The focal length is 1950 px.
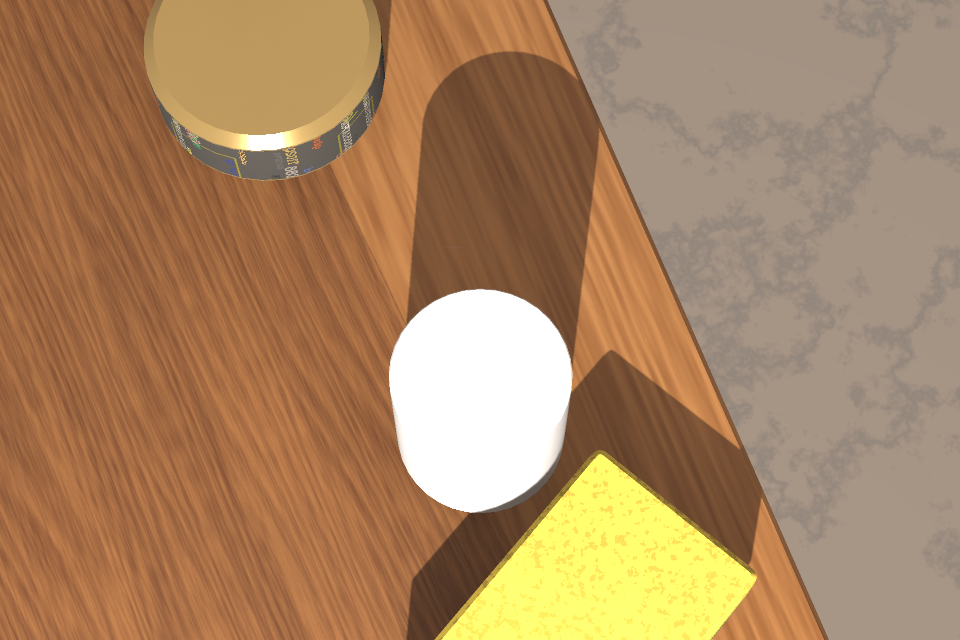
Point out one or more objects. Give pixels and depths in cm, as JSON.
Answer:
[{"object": "cylinder", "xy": [480, 399], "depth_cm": 61.6}]

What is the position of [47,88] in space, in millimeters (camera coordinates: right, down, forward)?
(-161, -86, 726)

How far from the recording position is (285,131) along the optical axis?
2.236ft

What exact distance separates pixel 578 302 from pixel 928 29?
0.999 meters

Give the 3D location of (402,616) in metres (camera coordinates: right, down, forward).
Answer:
(-0.026, 0.100, 0.661)

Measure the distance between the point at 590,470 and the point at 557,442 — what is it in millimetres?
17

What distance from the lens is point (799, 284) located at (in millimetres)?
1537

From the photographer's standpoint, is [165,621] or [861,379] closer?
[165,621]

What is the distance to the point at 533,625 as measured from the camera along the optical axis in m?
0.631

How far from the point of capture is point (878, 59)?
1.601 meters

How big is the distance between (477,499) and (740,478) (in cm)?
9.4

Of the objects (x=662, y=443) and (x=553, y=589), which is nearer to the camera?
(x=553, y=589)

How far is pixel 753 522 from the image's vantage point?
2.206ft

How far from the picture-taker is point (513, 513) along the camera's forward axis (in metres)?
0.673

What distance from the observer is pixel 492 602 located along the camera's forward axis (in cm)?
63.4

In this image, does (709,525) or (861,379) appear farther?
(861,379)

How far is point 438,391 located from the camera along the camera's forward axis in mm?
617

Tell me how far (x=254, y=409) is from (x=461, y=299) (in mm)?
101
